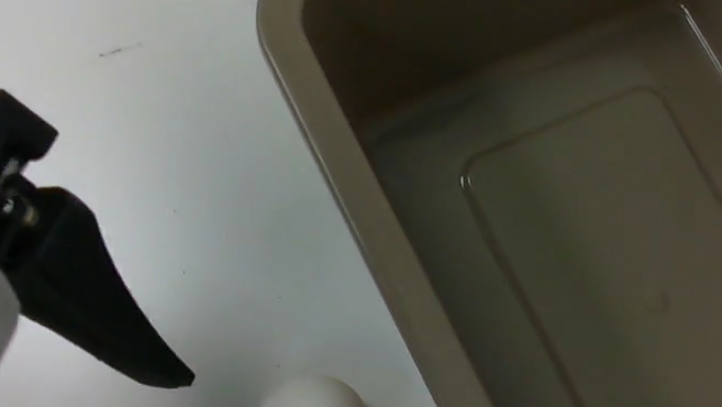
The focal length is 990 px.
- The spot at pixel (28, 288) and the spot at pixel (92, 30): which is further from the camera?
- the spot at pixel (92, 30)
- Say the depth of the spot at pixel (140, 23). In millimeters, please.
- 422 mm
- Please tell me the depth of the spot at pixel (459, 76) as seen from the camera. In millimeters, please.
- 415 mm
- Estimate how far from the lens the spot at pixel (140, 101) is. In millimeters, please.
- 410 mm
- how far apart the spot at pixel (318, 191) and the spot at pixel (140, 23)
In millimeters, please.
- 100 mm
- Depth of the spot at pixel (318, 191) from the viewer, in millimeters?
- 402 mm
